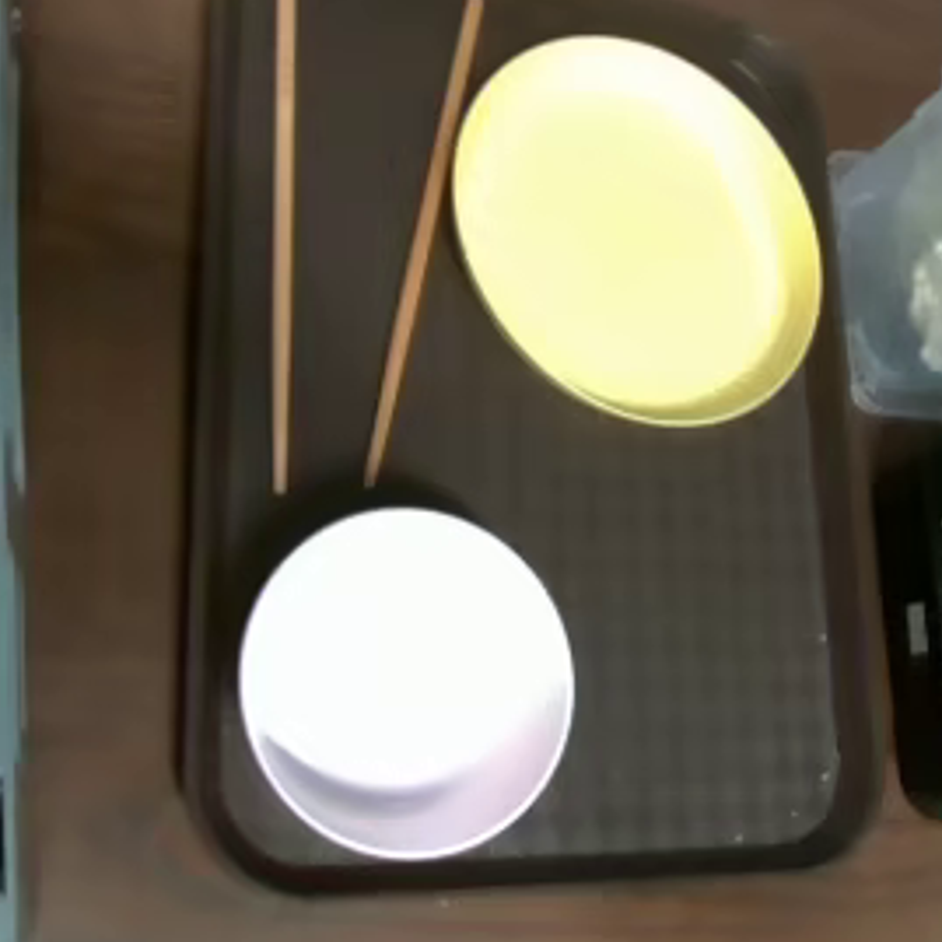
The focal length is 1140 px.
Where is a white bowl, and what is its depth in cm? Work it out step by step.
Position in the image: (407, 674)
Opposite edges: (330, 531), (483, 838)
Size in pixels = √((483 − 330)² + (838 − 531)²) = 343 px
True size ≈ 12.0 cm
Depth = focal length × true size / size in pixels = 1140 × 12.0 / 343 = 39.9 cm
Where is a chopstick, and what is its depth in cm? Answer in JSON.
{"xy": [471, 22], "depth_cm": 50.7}
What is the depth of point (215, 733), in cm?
40.7
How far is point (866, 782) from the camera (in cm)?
51.1
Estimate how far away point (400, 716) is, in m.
0.428
